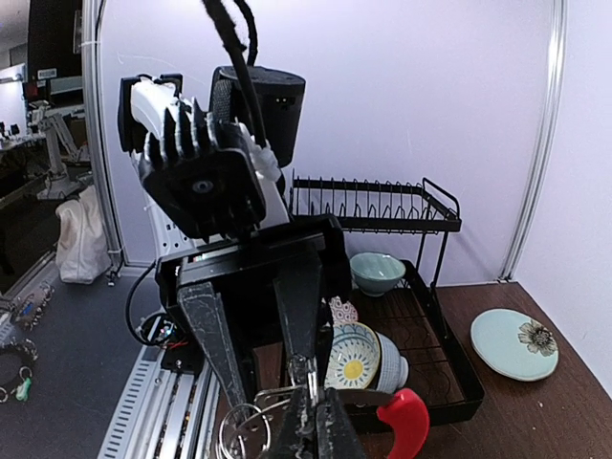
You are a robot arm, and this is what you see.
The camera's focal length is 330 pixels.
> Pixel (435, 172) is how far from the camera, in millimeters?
665 millimeters
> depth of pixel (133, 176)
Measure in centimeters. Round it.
63 centimeters
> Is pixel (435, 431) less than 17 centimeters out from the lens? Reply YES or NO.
NO
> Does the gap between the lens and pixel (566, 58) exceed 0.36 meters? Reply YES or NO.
YES
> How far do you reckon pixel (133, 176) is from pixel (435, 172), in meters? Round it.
0.66 meters
